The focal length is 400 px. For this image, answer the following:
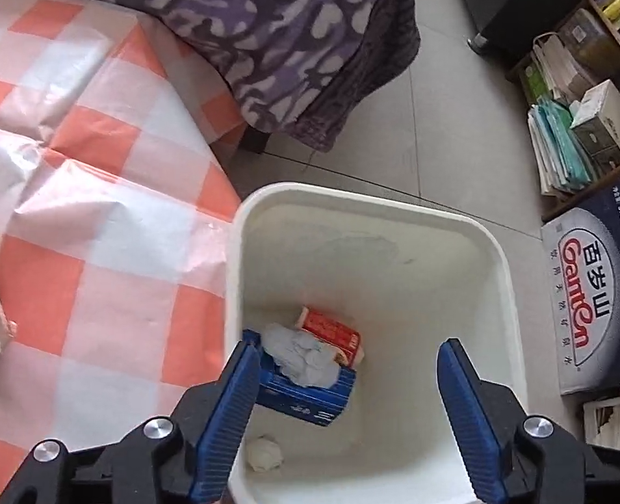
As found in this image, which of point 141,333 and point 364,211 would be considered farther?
point 364,211

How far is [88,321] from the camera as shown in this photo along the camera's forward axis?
0.634 feet

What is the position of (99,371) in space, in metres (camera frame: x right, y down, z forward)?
(-0.114, 0.063, 0.186)

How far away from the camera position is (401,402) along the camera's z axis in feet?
1.389

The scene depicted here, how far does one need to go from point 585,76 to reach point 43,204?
103.7 centimetres

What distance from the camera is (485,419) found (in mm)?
78

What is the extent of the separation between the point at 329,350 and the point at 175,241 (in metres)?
0.269

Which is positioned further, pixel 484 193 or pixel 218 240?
pixel 484 193

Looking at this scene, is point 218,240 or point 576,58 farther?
point 576,58

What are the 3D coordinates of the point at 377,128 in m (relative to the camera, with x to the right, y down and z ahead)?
(0.121, -0.228, 0.706)

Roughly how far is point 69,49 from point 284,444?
46.6 cm

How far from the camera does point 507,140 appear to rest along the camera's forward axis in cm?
85.0

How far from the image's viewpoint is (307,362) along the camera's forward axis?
44.2cm

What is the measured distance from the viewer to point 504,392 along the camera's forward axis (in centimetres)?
8.7

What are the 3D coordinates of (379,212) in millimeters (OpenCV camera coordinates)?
(51, -30, 294)

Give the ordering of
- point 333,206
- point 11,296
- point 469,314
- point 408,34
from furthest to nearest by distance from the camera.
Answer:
point 408,34 → point 469,314 → point 333,206 → point 11,296

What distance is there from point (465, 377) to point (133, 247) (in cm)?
19.4

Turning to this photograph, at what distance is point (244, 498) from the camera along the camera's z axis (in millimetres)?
182

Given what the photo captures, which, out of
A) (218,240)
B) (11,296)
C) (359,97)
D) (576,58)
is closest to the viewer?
(11,296)

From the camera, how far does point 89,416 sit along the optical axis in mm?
175

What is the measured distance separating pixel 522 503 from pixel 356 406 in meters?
0.450

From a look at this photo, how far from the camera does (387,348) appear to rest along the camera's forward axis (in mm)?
463

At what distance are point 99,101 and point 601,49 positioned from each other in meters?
1.008
